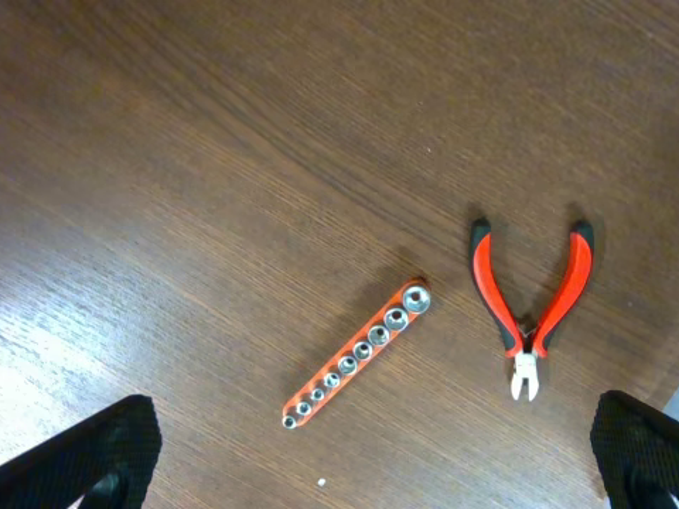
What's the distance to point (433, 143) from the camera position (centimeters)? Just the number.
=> 27.0
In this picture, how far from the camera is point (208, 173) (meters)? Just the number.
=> 0.293
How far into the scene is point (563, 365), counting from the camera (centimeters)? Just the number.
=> 26.8
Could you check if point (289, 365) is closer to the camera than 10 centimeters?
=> Nope.
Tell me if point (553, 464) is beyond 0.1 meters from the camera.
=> Yep.
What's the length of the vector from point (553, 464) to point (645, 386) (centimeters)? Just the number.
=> 7.4
